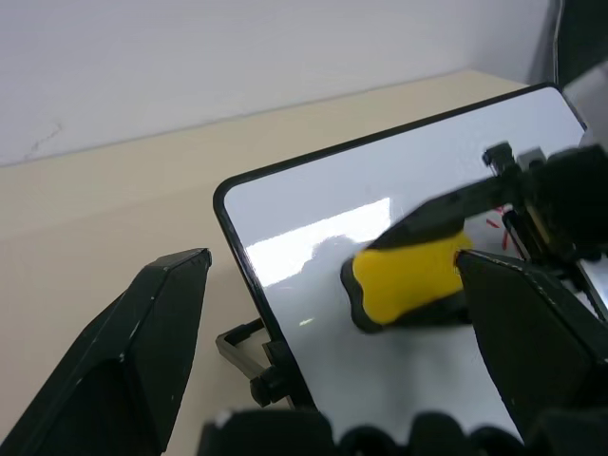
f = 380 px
Along the camera's viewing axis, the point at (116, 97) is 42 centimetres out.
Along the camera's viewing axis, the point at (156, 312) is 7 centimetres out.
Along the camera's viewing axis, the point at (302, 377) is 14 centimetres out.
Along the camera's viewing axis, the point at (259, 440) is 5 centimetres out.
Along the camera's viewing axis, the point at (146, 419) is 7 centimetres out.
